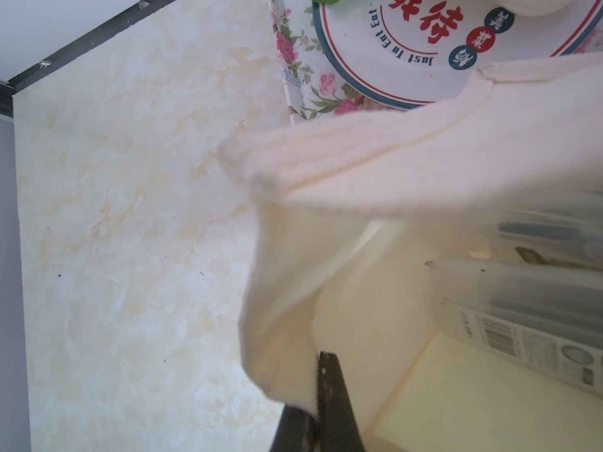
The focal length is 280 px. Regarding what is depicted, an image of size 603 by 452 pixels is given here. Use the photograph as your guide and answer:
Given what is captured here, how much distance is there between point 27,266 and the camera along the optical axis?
0.347 m

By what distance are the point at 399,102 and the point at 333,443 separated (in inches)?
8.27

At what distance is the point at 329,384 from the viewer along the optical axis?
0.259ft

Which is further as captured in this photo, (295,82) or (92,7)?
(92,7)

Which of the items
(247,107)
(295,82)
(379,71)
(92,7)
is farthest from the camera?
(92,7)

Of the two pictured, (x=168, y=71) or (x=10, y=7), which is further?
(x=10, y=7)

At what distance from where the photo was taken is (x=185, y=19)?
0.961 feet

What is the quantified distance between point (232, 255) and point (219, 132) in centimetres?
11.3

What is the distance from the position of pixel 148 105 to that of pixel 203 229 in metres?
0.148

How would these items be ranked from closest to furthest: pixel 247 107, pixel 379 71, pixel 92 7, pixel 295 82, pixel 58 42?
1. pixel 379 71
2. pixel 295 82
3. pixel 247 107
4. pixel 92 7
5. pixel 58 42

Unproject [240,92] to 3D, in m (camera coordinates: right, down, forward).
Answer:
(-0.058, -0.121, 0.265)

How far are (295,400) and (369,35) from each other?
9.45 inches

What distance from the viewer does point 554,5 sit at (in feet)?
0.568

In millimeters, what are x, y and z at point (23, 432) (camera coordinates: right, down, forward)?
(-360, 250, 374)

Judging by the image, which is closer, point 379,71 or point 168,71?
point 379,71

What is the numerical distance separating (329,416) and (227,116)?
259mm

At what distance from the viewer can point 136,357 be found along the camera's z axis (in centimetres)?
28.7

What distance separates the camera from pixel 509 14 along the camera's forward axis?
186 mm

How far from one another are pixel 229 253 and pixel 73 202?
0.216 meters

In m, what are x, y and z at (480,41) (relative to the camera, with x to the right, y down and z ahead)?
(0.129, -0.124, 0.190)

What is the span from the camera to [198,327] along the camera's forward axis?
0.265m

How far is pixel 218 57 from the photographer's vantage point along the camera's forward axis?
0.905 feet

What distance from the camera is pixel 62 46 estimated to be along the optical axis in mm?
378
